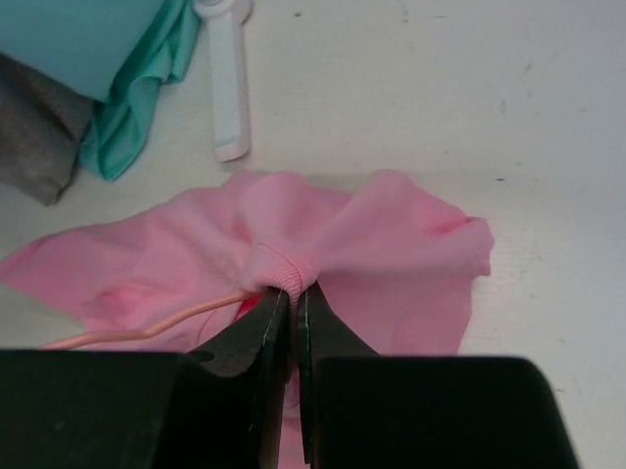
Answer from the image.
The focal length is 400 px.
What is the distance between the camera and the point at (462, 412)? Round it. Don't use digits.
Three centimetres.
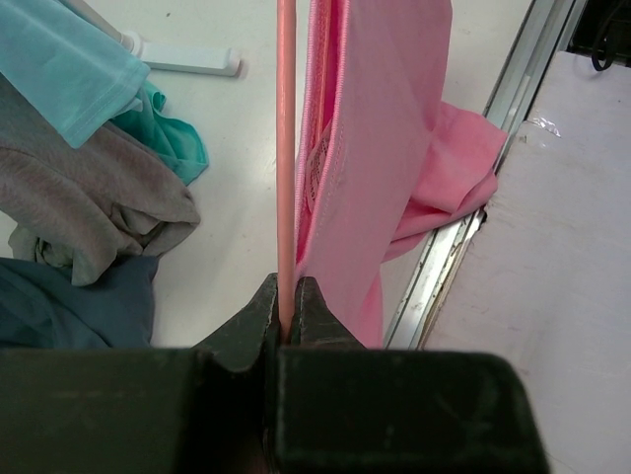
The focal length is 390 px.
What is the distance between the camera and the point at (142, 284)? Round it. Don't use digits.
Forty-seven centimetres.
